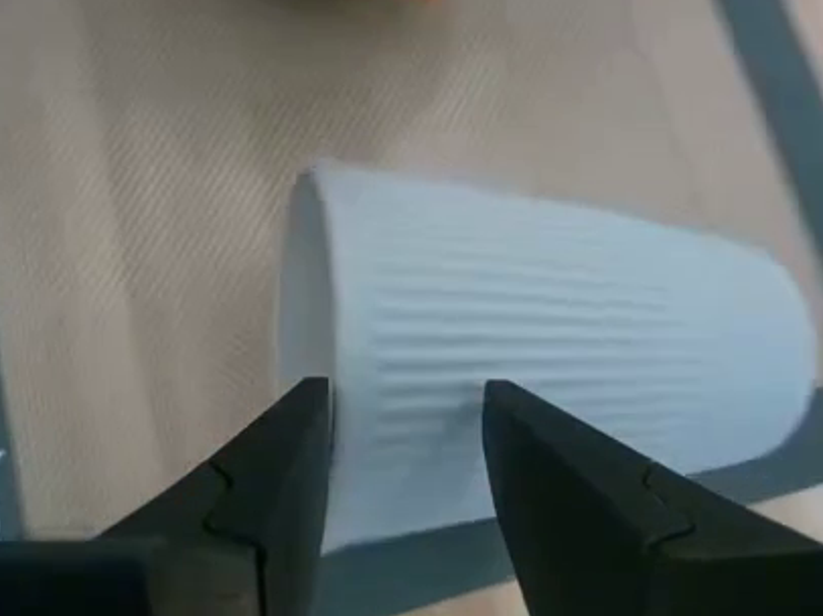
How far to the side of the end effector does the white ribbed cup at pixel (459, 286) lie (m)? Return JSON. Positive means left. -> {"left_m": -0.009}
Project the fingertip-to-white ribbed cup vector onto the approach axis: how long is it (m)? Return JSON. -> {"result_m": 0.017}
